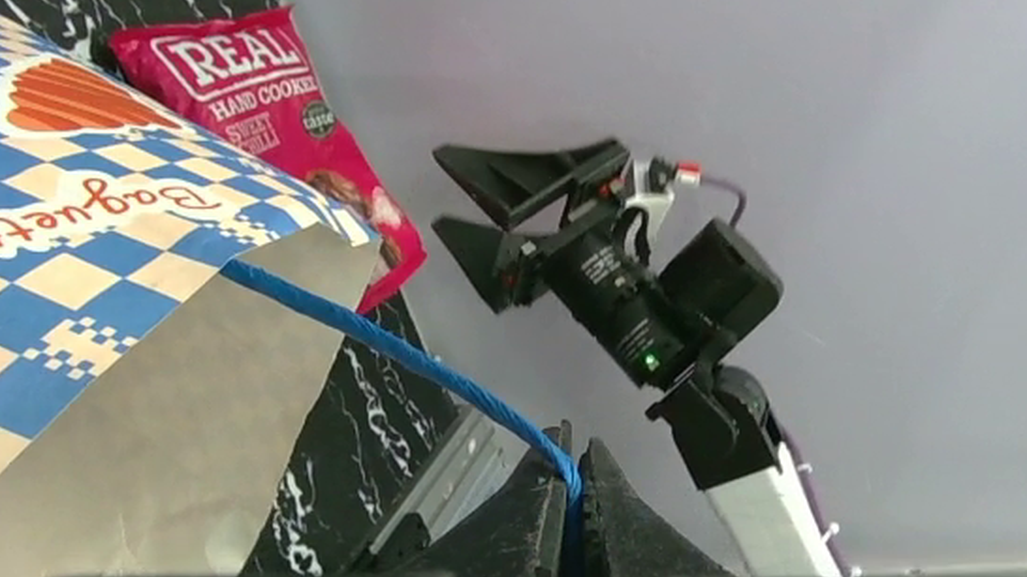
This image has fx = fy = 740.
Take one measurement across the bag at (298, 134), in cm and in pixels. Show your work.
Real span ≈ 26.8 cm
Opposite edges: (189, 25), (423, 259)
Span in the image = √((423 − 189)² + (259 − 25)²) = 331 px
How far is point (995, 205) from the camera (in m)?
0.63
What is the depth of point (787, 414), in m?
0.78
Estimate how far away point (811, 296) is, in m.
0.71
